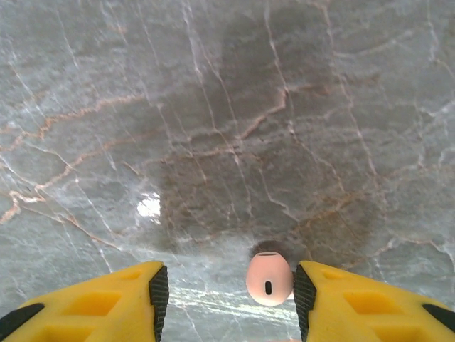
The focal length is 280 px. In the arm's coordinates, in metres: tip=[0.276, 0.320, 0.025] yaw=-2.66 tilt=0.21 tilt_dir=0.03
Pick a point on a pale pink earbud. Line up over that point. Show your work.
Pale pink earbud: at (269, 279)
Going straight down, the gripper lands at: (235, 259)
Error right in the picture ~ 0.013 m
Error up in the picture ~ -0.001 m
Picture right, in the arm's axes = (cos(yaw), sin(yaw)) = (cos(-2.66), sin(-2.66)) = (-0.886, -0.463)
Picture up, in the arm's axes = (-sin(yaw), cos(yaw)) = (0.463, -0.886)
Move = error right * picture right + error up * picture up = 0.013 * (-0.886, -0.463) + (-0.001) * (0.463, -0.886) = (-0.012, -0.005) m
Goal = tip + move = (0.276, 0.320) + (-0.012, -0.005) = (0.264, 0.315) m
Length of the move = sqrt((-0.012)**2 + (-0.005)**2) = 0.013 m
Already lined up (within 0.02 m)? 0.013 < 0.02, so yes
